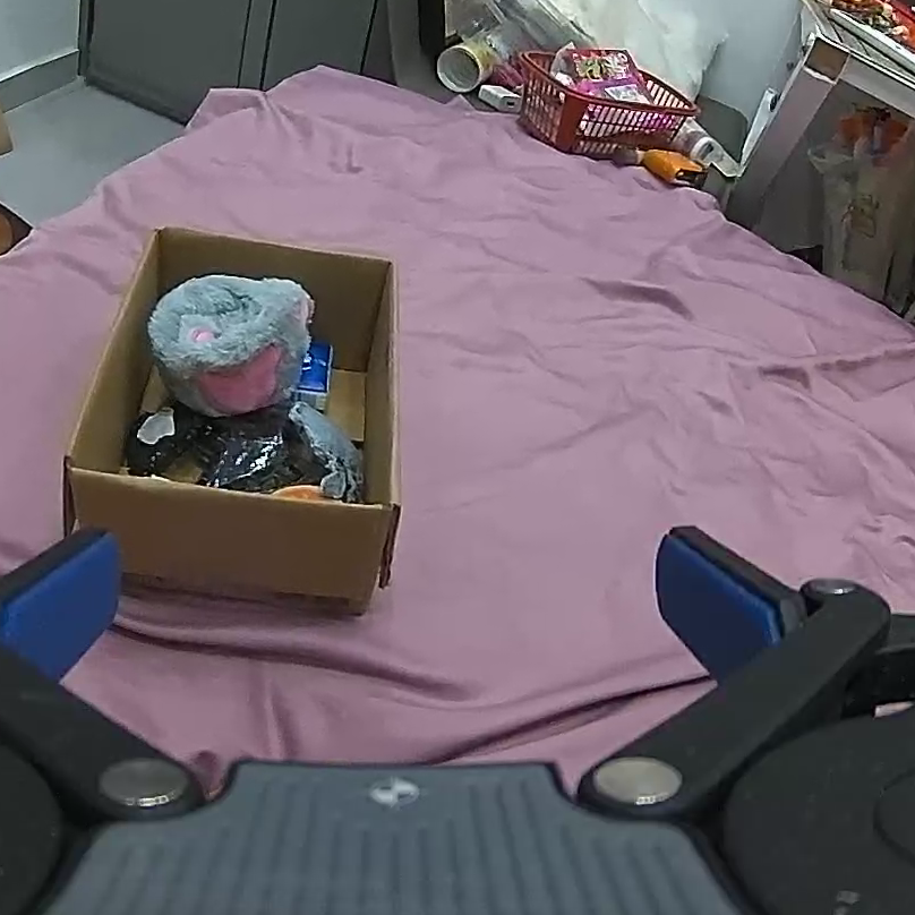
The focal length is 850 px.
Operator: If I pad the canvas so the open cardboard box near (236,547) ends up centred, which side needs the extra padding, right or left?
A. right
B. left
Robot: B
Operator: Would the open cardboard box near (236,547) appear on the right or left if this photo were shown mirrored?
A. left
B. right
Robot: B
